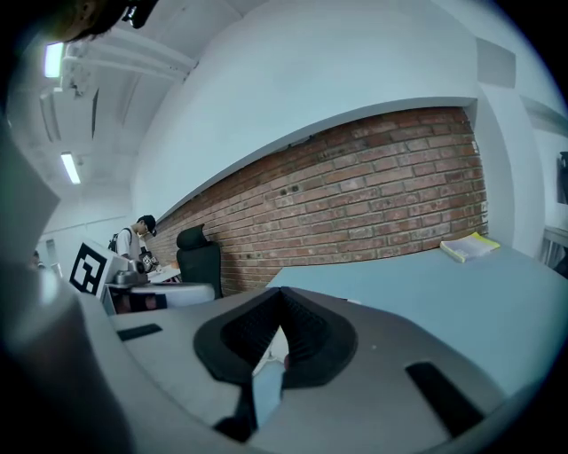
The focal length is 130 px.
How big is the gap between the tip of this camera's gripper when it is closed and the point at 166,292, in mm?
120

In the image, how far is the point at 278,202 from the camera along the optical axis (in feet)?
2.500

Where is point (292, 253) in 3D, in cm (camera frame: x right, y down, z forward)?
(5.3, 17.1, 78.2)

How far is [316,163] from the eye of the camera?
62.9 centimetres

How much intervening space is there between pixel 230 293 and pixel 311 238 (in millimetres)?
981

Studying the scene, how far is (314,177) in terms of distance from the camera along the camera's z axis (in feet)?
2.128

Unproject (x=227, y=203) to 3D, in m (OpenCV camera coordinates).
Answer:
(-0.411, -0.154, 0.937)

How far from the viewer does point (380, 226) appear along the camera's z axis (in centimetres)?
55.5

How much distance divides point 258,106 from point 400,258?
1.031m

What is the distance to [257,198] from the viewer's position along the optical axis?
32.14 inches

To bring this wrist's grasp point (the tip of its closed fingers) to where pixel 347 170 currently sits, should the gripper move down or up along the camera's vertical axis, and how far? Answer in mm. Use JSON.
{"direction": "up", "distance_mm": 308}

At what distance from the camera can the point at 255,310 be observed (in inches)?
2.76

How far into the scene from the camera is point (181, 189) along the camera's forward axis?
985mm

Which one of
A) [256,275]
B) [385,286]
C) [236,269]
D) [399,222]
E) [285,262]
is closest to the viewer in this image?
[385,286]

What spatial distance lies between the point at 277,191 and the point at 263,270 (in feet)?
1.790

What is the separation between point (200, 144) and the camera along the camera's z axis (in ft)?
2.597

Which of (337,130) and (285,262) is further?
(285,262)

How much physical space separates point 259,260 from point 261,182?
1.700 feet

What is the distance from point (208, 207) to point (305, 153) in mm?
891

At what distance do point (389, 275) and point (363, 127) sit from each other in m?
0.669

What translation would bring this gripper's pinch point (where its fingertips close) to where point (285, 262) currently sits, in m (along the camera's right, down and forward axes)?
(0.018, 0.181, 0.706)

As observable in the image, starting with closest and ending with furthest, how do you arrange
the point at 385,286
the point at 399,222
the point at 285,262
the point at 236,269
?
the point at 385,286
the point at 399,222
the point at 285,262
the point at 236,269

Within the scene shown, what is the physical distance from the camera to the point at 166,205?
3.959ft

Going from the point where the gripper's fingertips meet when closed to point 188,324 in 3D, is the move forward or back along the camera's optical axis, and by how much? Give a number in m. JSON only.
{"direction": "back", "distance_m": 0.063}

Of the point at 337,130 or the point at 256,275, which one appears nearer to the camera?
the point at 337,130

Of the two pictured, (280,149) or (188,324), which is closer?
(188,324)

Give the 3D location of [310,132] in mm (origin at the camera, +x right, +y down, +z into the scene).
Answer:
(123, -424, 541)
